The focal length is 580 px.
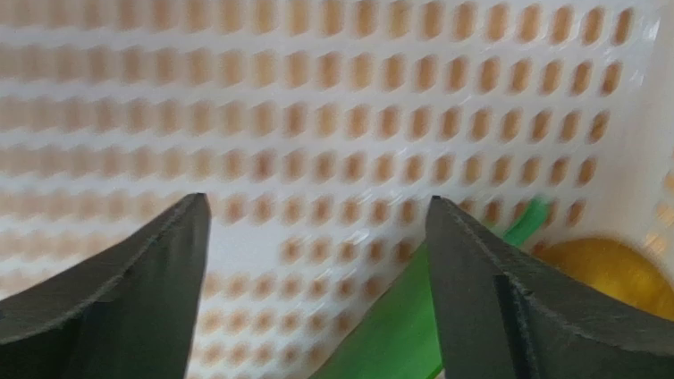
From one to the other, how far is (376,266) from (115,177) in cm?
9.3

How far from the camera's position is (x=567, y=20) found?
166mm

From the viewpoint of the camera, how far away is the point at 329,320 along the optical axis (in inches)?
8.55

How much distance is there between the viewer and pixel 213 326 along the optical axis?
0.708ft

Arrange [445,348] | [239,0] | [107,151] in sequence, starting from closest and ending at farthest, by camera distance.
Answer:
[445,348], [239,0], [107,151]

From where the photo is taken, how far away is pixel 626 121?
184mm

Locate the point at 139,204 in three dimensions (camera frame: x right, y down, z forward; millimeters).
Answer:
(-64, 5, 188)

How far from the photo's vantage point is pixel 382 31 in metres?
0.165

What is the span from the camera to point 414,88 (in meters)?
0.174

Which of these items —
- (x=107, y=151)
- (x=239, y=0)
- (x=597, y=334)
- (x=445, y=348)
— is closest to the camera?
(x=597, y=334)

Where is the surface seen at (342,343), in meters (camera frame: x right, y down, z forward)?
(0.002, 0.057, 0.220)

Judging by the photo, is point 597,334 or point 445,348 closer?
point 597,334

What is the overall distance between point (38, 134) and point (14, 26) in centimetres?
3.4

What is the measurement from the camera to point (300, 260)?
203 mm

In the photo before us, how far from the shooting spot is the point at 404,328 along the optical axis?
0.202 meters

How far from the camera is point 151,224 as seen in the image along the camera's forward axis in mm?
123

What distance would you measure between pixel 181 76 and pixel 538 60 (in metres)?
0.106

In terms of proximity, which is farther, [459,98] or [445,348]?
[459,98]

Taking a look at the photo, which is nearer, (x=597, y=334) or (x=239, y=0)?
(x=597, y=334)

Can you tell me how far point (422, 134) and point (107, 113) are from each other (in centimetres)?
9.7

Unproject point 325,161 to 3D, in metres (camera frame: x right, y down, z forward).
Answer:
(-0.004, -0.009, 0.185)

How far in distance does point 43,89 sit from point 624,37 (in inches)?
6.80

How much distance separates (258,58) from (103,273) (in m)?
0.090
